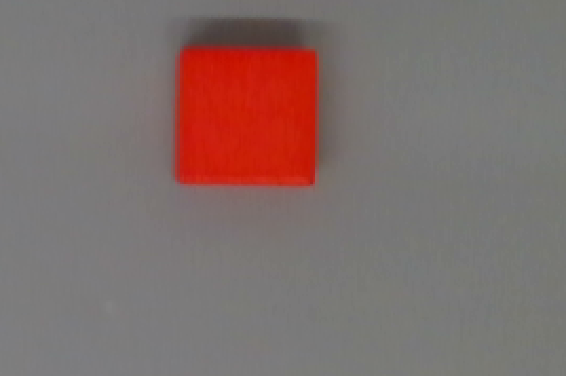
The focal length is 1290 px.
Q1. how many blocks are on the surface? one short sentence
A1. There is one block.

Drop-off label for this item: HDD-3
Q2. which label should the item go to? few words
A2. Label HDD-3

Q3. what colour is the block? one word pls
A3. Red

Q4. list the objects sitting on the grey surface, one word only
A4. Block

Q5. how wide would u say the red block near (248, 115) is
Answer in inches. Return JSON.
A5. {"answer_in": 1.8}

